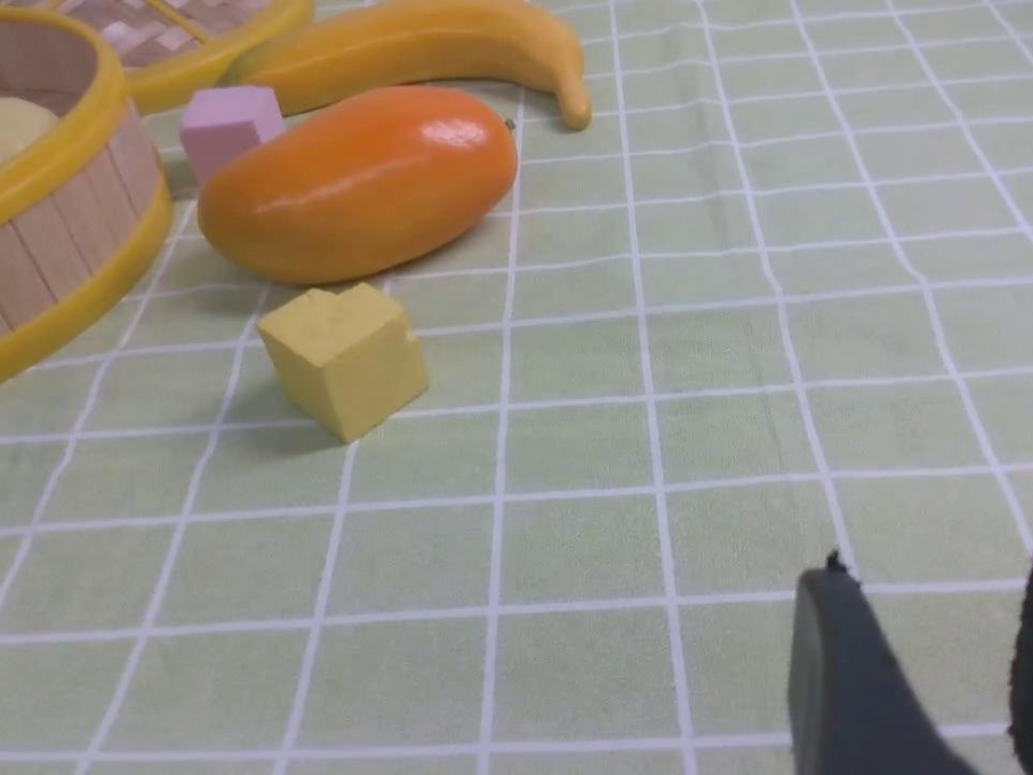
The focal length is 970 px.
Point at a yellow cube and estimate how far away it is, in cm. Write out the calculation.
Pixel: (339, 337)
Endpoints: (310, 289), (385, 419)
Size in pixels = √((385 - 310)² + (419 - 289)²) = 150 px
Real size ≈ 5.0 cm
Depth = focal length · real size / size in pixels = 970 · 5.0 / 150 = 32.3 cm
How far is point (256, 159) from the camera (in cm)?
36.8
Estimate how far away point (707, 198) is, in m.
0.403
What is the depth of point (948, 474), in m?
0.287
